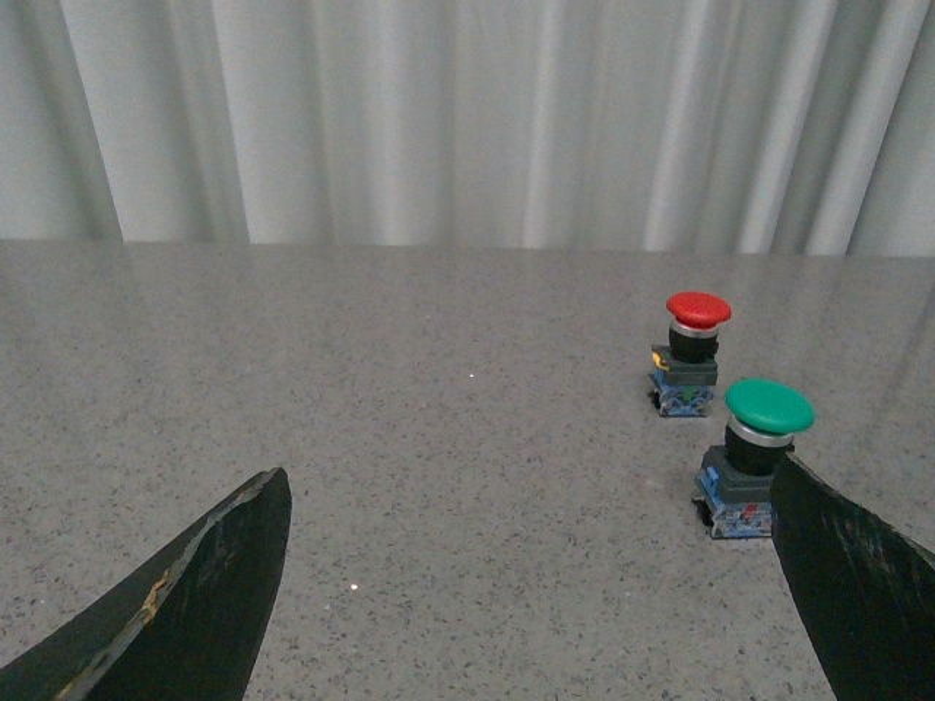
[INFO] required lateral move for the red-capped button at (696, 310): right
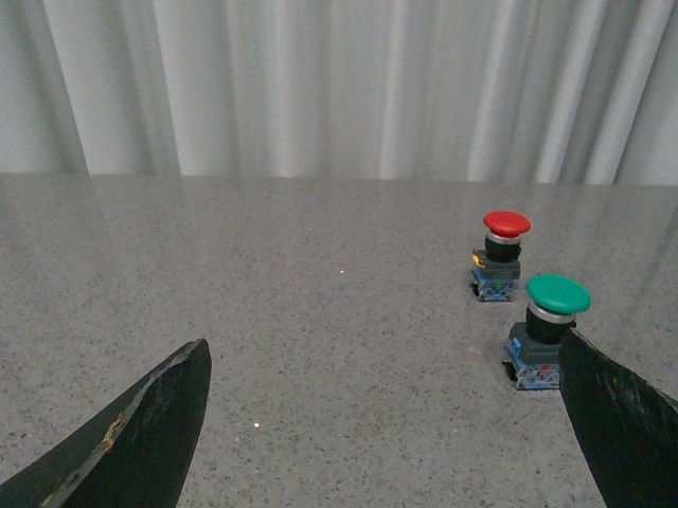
[INFO] required lateral move for the red-capped button at (506, 224): right
